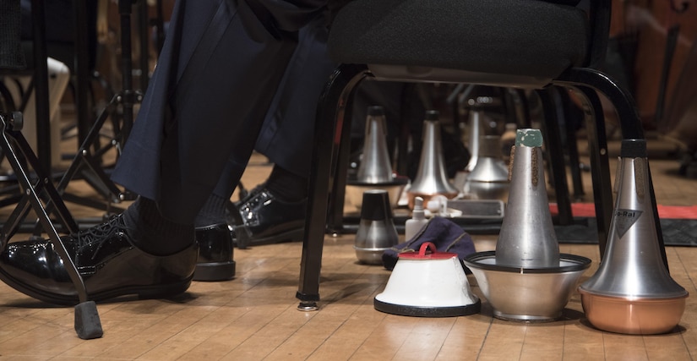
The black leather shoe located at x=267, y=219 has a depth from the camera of 9 ft.
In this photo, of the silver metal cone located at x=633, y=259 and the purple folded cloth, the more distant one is the purple folded cloth.
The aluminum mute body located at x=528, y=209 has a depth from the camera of 7 ft.
